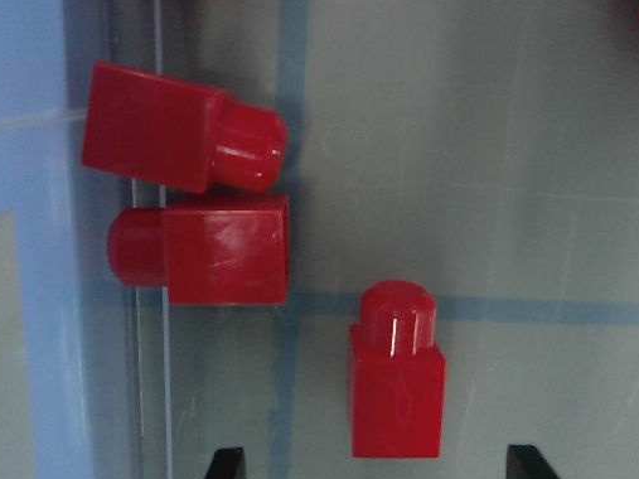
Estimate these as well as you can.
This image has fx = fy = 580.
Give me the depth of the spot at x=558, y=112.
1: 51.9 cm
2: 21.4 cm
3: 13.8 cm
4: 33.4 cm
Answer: 2
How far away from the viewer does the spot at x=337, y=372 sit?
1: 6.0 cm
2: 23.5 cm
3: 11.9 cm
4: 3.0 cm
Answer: 2
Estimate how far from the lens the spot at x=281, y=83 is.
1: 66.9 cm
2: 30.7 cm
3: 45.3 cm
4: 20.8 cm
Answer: 4
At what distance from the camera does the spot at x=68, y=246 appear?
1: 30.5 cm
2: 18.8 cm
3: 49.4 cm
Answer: 2
